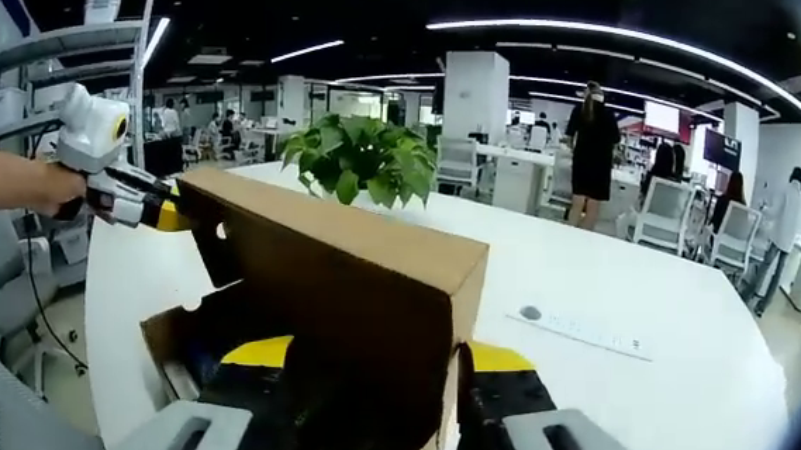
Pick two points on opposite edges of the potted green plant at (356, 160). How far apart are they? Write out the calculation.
Actual size ≈ 37.0 cm
Opposite edges: (279, 152), (436, 169)
Size in the image = √((436 - 279)² + (169 - 152)²) = 158 px
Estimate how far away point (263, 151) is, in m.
5.132
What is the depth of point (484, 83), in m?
4.888
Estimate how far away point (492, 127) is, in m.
4.982
